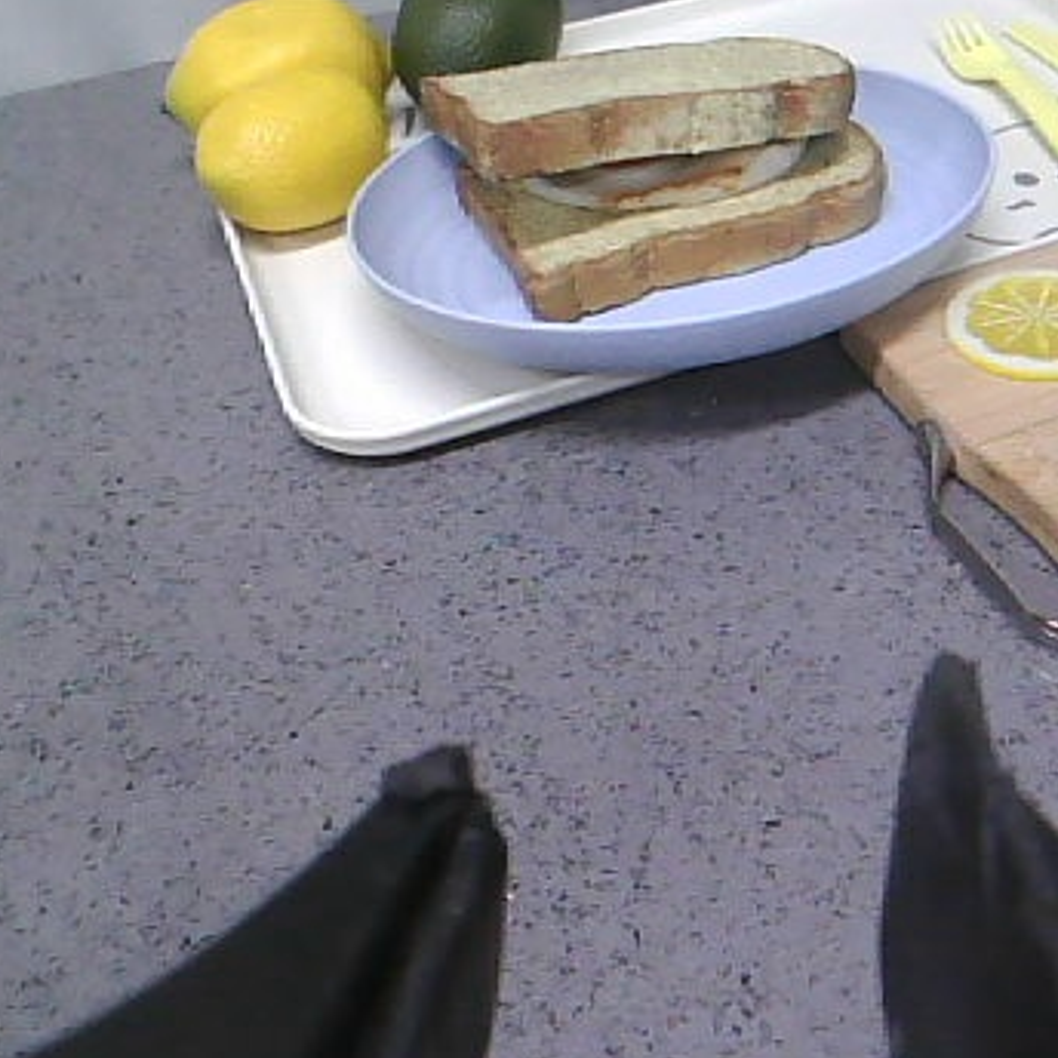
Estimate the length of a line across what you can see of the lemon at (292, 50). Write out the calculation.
Physical size ~ 8.2 cm
Endpoints: (171, 75), (376, 34)
Size in pixels = sqrt((376 - 171)**2 + (75 - 34)**2) = 209 px
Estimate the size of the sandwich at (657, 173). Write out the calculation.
Physical size ~ 14.9 cm
Endpoints: (462, 204), (872, 141)
Size in pixels = sqrt((872 - 462)**2 + (204 - 141)**2) = 415 px
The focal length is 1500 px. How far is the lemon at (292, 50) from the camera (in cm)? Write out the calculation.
Distance from the camera = focal length * physical size / size in pixels = 1500 * 8.2 / 209 = 58.9 cm
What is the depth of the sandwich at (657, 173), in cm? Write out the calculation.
Distance from the camera = focal length * physical size / size in pixels = 1500 * 14.9 / 415 = 53.9 cm
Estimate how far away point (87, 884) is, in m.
0.360
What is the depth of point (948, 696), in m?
0.126
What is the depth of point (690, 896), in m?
0.345
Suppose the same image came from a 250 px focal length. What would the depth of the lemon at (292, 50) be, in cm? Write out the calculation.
Distance from the camera = focal length * physical size / size in pixels = 250 * 8.2 / 209 = 9.8 cm
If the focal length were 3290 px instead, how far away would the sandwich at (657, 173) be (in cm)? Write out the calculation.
Distance from the camera = focal length * physical size / size in pixels = 3290 * 14.9 / 415 = 118.1 cm
